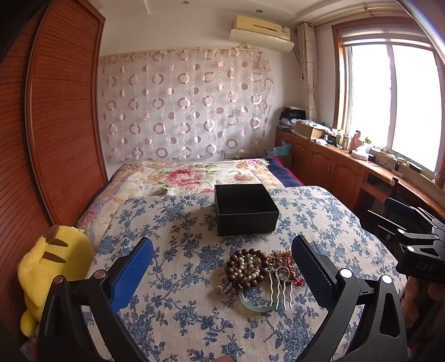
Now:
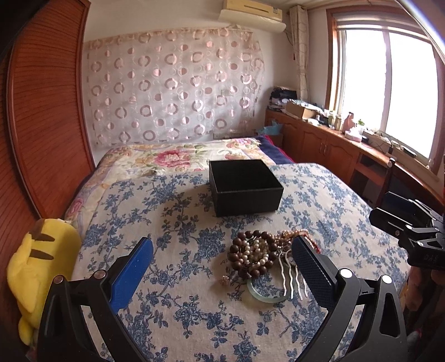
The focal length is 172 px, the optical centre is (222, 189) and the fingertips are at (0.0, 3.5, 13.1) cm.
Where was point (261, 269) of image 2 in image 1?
[252, 282]
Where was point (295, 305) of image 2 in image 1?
[281, 315]
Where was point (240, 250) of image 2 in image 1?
[235, 265]
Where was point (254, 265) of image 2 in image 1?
[246, 278]
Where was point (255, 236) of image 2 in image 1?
[250, 254]
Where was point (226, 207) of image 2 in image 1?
[227, 228]
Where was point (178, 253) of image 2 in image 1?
[182, 265]
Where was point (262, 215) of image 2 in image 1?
[260, 235]
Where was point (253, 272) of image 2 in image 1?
[245, 284]
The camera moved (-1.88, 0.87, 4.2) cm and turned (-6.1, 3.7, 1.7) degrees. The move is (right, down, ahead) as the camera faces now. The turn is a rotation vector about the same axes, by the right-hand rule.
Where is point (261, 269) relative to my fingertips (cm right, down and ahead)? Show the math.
Same point in image 1: (252, 282)
Lens distortion: significant, but it mostly cancels in the depth
Corrected for the turn = (252, 282) rotated by (6.1, -3.7, -1.7) degrees = (242, 258)
Parallax in x = 242 - 261 = -19 px
Pixels from centre = 242 - 222 = 20 px
Depth = (focal length × move right - pixels from centre × move ahead) / parallax = (172 × (-1.88) - 20 × 4.2) / (-19) = (-323.36 - 84) / (-19) = -407.36 / (-19) = 21.4 cm
Right of the camera ≈ 5.4 cm
Down from the camera ≈ 11.0 cm
From the fingertips = (right, down, depth) - fingertips = (5.4, 11.0, 21.4) - (0.0, 3.5, 13.1) = (5.4, 7.5, 8.3) cm
Between the fingers? no
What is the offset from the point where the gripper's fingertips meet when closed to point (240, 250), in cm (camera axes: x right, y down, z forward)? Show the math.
Same point in image 1: (235, 265)
Lens distortion: too large to triangulate
Depth by eye ≈ 24.7 cm
Right of the camera ≈ 2.7 cm
Down from the camera ≈ 9.2 cm
From the fingertips = (right, down, depth) - fingertips = (2.7, 9.2, 24.7) - (0.0, 3.5, 13.1) = (2.7, 5.7, 11.6) cm
Between the fingers? no
